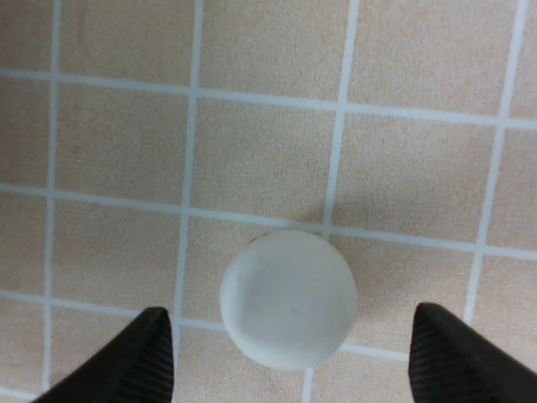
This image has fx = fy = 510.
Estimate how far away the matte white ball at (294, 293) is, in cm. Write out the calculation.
Physical span ≈ 3.7 cm
Edge pixels: (239, 349), (337, 251)
Span in the image = sqrt((337 - 239)^2 + (349 - 251)^2) = 139 px
Depth = focal length * physical span / span in the image = 510 * 3.7 / 139 = 13.6 cm
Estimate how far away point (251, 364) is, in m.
0.171
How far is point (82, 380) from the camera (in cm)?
8.4
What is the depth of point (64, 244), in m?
0.172
